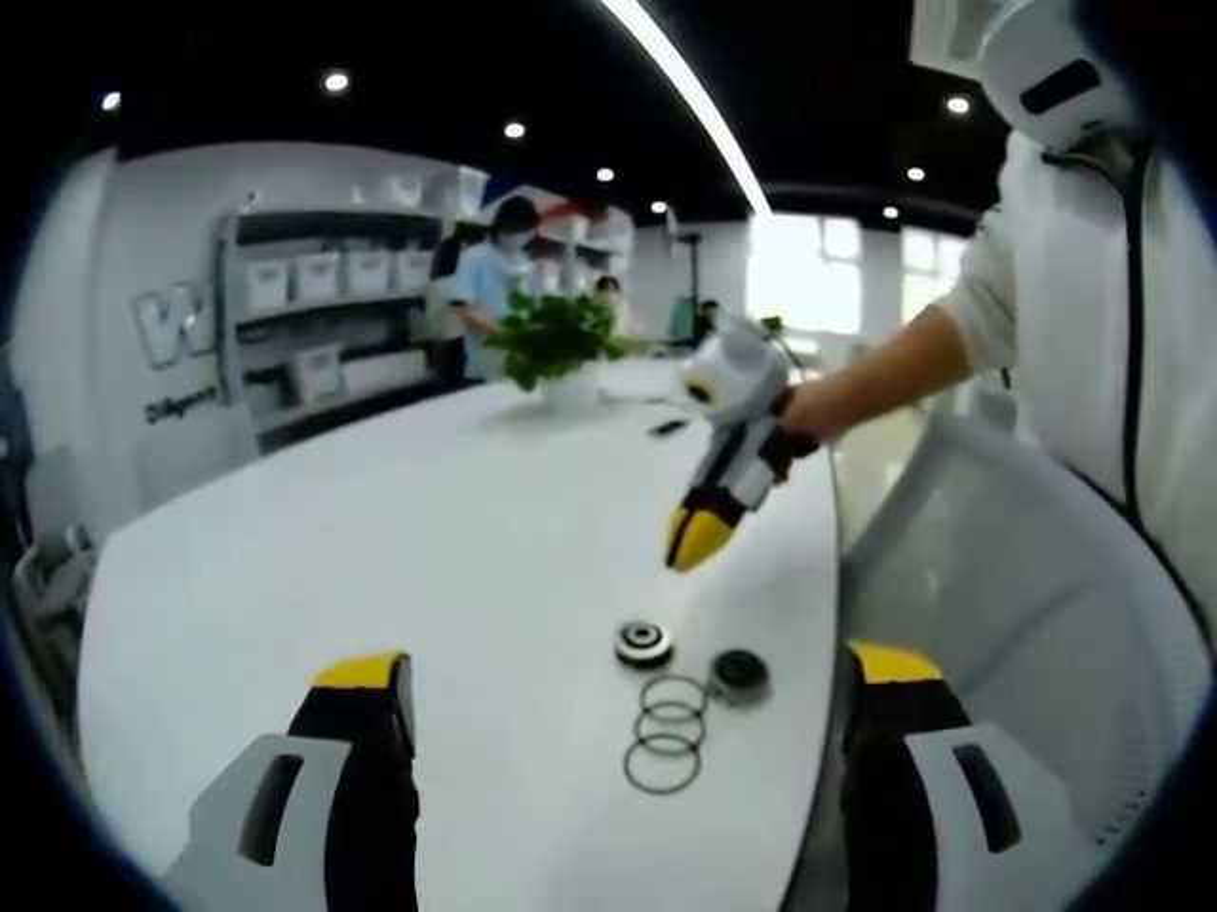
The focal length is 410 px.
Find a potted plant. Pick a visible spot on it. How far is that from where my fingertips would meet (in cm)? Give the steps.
Where the fingertips would meet: pixel (630, 656), depth ≈ 11.6 cm
Potted plant: pixel (552, 337), depth ≈ 86.1 cm
Forward = object depth − fingertip depth = 86.1 − 11.6 = 74.5 cm
Right of the fingertips ≈ -15.2 cm
Down from the fingertips ≈ -34.8 cm
Straight-line distance = √(forward² + right² + down²) = √(74.5² + (-15.2)² + (-34.8)²) = 83.6 cm
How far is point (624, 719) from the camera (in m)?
0.220
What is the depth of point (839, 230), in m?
3.961
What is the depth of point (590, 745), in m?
0.201
